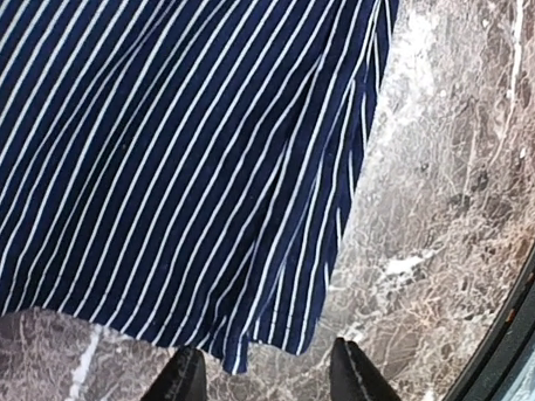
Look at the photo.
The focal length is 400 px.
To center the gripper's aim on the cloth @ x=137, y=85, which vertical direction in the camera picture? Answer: Up
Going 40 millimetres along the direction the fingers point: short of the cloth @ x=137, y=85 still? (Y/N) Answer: Y
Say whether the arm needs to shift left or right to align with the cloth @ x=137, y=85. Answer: Left
